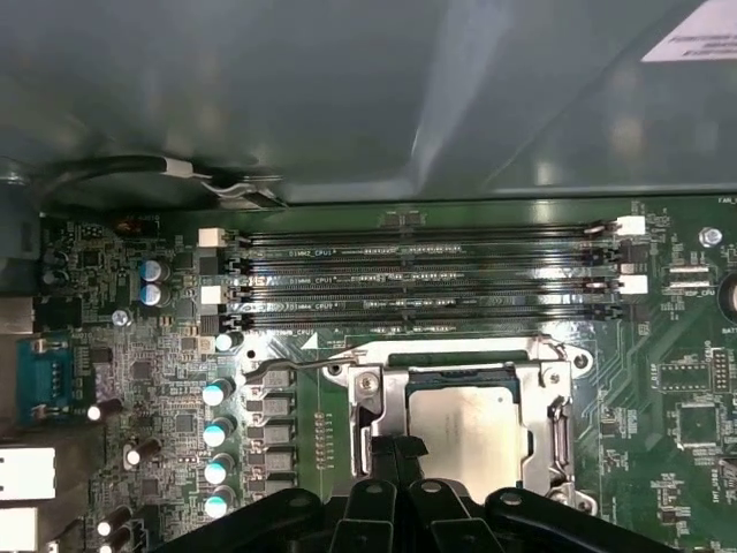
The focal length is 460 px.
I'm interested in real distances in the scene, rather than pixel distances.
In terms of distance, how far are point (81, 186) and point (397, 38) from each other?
0.370 ft

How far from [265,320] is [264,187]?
5.0 centimetres

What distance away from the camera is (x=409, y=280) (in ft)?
0.57

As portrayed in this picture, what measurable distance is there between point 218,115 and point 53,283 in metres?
0.12

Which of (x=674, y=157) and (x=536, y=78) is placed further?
(x=674, y=157)

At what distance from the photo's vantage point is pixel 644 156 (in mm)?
130

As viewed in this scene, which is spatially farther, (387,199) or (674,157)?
(387,199)

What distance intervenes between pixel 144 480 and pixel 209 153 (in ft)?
0.42

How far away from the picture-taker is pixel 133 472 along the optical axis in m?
0.18

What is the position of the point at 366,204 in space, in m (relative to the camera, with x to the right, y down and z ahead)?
(0.000, -0.030, 0.176)

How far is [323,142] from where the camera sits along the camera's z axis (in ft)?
0.39

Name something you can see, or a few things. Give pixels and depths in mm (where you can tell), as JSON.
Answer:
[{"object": "cpu cover", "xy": [366, 386], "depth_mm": 170}, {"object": "thin wire lever", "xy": [279, 366]}]

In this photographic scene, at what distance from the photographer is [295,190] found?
0.557 feet

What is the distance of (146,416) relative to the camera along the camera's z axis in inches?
6.91

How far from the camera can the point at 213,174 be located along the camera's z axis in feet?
0.48

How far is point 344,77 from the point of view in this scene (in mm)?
84

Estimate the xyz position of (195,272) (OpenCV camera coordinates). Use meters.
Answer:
(-0.066, -0.004, 0.177)
